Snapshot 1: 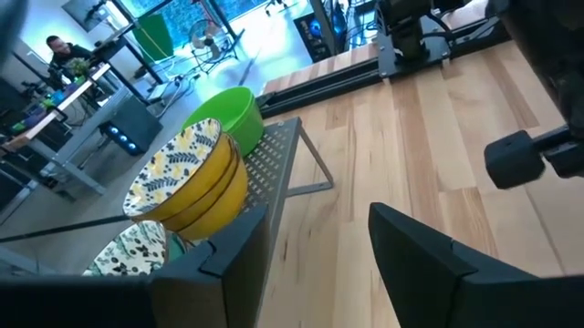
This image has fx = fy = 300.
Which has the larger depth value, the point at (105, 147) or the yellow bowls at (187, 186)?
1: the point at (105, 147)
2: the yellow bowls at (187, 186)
1
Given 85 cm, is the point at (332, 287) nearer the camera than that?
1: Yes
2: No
1
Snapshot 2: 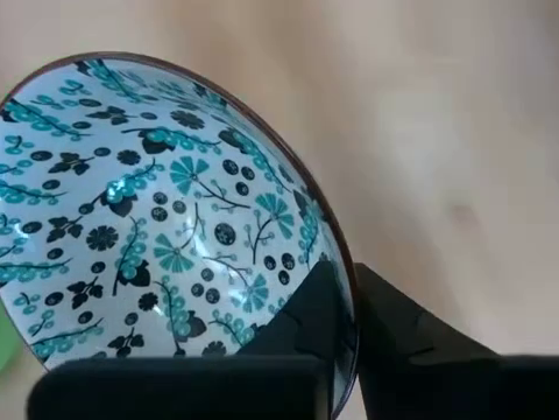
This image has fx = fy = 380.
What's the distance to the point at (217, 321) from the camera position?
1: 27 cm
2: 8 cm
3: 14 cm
3
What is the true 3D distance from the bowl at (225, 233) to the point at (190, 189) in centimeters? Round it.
2 cm.
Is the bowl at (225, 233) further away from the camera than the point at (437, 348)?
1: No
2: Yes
2
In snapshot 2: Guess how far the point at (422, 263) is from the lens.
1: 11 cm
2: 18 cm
2
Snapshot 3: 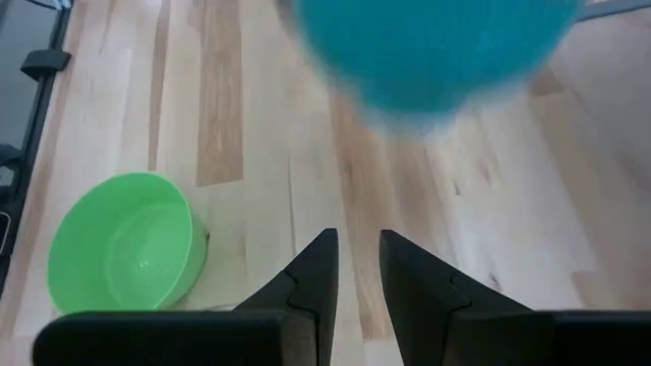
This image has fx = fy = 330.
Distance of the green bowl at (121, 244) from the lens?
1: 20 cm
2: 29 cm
2
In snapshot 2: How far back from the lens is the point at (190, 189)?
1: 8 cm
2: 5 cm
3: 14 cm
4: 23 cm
3
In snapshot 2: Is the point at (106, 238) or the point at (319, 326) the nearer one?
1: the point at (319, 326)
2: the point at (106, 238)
1
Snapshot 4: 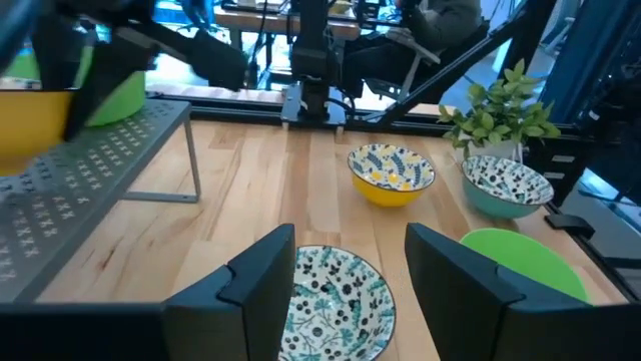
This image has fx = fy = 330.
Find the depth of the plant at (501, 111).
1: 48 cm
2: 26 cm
1
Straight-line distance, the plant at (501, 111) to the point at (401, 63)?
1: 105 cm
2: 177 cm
2
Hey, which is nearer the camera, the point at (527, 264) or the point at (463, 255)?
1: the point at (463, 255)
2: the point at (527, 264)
1
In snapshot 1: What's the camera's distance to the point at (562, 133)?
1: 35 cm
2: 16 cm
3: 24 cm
3
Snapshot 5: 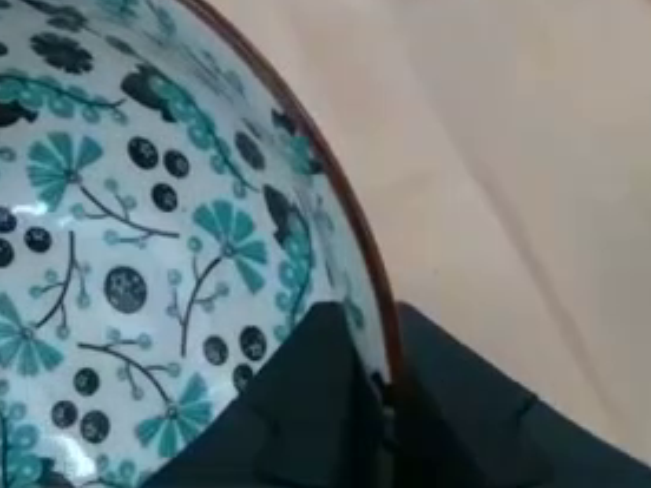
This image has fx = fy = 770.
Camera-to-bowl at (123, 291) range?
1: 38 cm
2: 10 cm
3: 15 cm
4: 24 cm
3
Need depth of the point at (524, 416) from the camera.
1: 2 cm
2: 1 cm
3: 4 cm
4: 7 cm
4
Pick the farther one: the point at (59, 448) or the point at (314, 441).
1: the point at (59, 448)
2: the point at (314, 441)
1
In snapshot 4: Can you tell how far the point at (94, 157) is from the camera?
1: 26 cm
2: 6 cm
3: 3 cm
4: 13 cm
1
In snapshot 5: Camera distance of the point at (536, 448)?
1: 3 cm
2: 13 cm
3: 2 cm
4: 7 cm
4
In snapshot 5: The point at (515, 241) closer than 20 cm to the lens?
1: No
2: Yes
1
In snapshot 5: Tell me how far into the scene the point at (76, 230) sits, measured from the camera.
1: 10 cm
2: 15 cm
2
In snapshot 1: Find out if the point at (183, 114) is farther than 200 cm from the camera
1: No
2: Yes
2
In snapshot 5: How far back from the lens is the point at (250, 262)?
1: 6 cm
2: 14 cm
2
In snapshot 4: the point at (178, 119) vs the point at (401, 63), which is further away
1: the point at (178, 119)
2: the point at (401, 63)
2
